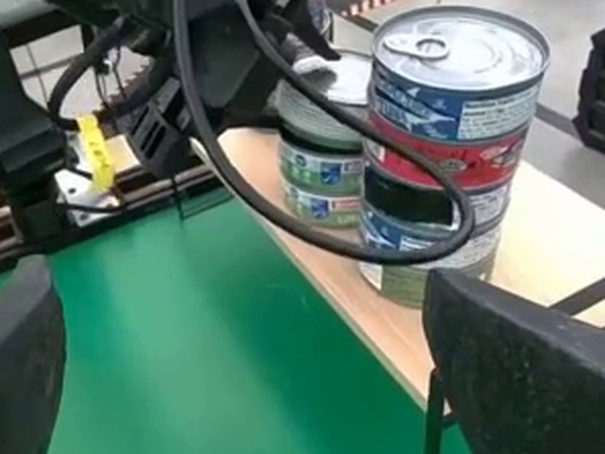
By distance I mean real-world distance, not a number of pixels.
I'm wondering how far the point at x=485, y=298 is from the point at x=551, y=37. 2988 mm
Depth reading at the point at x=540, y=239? 468 mm
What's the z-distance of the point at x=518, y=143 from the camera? 350 mm
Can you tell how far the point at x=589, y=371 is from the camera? 77 mm
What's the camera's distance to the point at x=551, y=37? 2813 mm
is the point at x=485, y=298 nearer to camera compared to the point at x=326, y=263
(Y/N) Y
